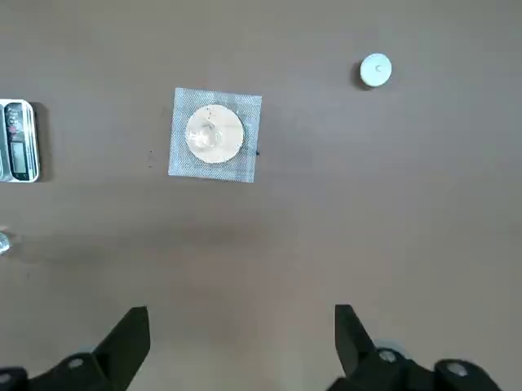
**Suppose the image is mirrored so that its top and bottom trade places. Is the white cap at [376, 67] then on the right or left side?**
Right.

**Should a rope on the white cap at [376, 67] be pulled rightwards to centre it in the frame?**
No.

